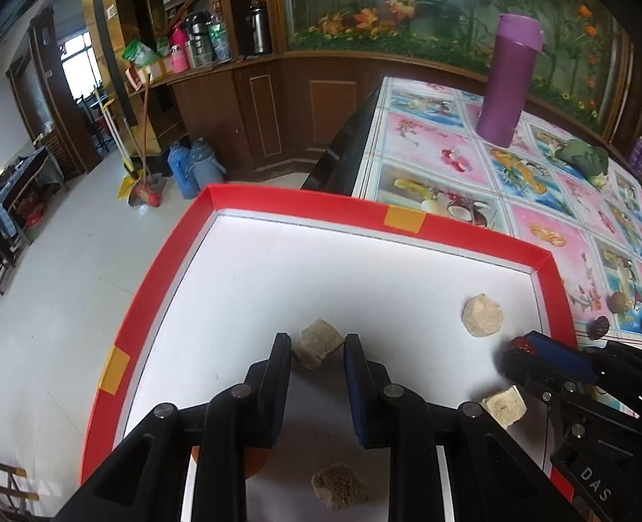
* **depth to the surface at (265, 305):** 143 millimeters
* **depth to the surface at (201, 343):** 128 millimeters
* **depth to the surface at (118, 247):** 1281 millimeters
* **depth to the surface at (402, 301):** 145 millimeters
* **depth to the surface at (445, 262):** 163 millimeters
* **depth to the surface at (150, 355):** 121 millimeters
